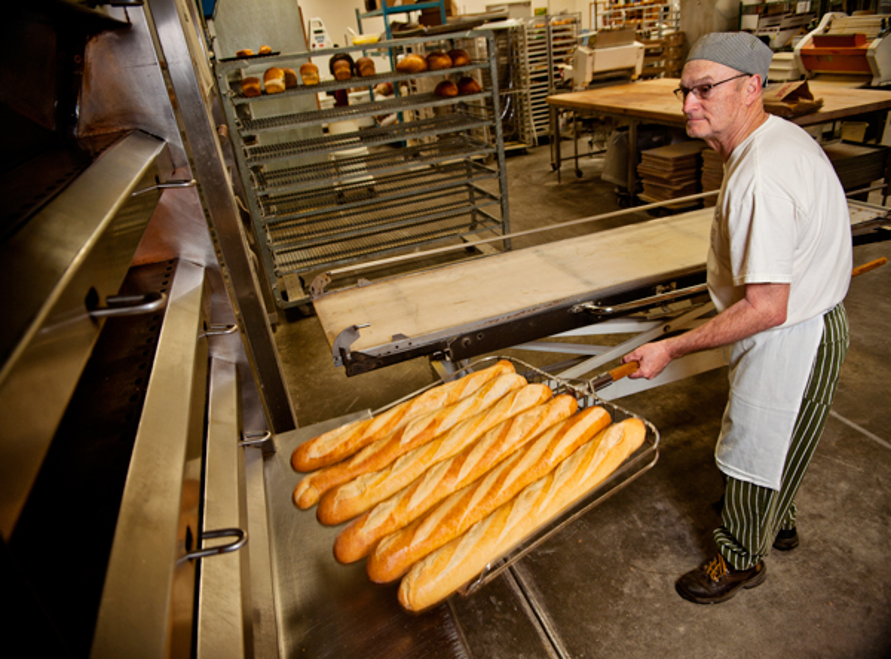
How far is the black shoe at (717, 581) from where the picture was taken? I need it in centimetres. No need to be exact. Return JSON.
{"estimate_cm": 199}

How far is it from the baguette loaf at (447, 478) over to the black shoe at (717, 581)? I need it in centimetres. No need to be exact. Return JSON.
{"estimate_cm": 105}

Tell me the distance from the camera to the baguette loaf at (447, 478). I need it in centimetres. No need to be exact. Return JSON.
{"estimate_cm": 150}

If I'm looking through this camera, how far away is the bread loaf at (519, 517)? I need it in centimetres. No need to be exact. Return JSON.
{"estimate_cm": 140}

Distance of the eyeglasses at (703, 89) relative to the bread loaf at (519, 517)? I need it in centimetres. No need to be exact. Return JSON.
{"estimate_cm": 116}

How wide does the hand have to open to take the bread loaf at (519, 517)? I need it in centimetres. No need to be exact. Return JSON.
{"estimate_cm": 8}

